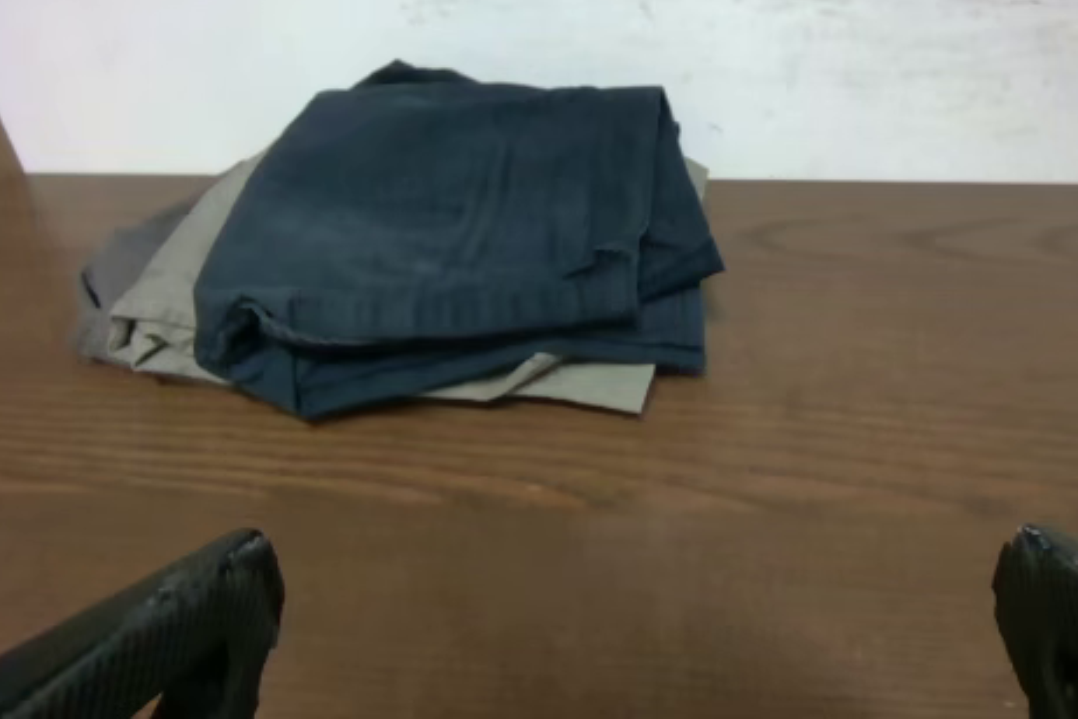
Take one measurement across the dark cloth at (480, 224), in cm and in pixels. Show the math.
Actual size ≈ 25.7 cm
Opposite edges: (208, 258), (697, 198)
Apparent size = sqrt((697 - 208)^2 + (258 - 198)^2) = 493 px
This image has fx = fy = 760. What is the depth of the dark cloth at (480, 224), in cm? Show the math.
Distance from the camera = focal length * actual size / apparent size = 760 * 25.7 / 493 = 39.6 cm
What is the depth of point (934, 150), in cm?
60.1
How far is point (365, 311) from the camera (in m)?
0.33
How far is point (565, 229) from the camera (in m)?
0.41
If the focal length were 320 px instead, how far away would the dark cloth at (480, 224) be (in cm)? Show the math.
Distance from the camera = focal length * actual size / apparent size = 320 * 25.7 / 493 = 16.7 cm
